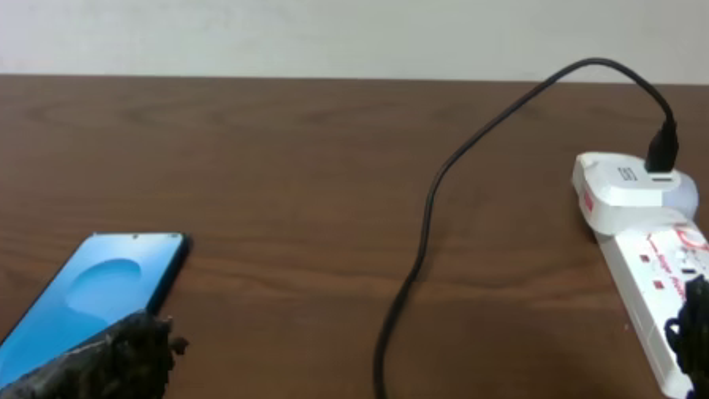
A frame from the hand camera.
**Question:** How deep is the phone relative to the fingertips, in the gripper's pointing direction? Use a full sentence.
**Answer:** The along-axis distance from the fingertips to the phone works out to 18.8 centimeters.

**Question:** Exercise: find the lateral displacement from the fingertips to the narrow white power strip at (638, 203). Use a full sentence.
**Answer:** Compared with the fingertips, the narrow white power strip sits off to the side by 14.5 centimeters right.

**Question:** For alignment with the phone, is a rightward move of the end effector required? (yes/no)
**Answer:** no

